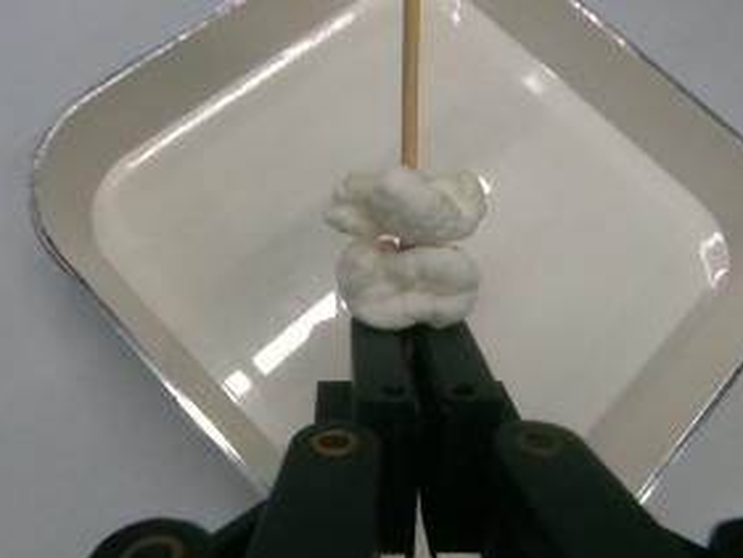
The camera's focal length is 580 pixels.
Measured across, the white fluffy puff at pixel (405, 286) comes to 1.3 cm.
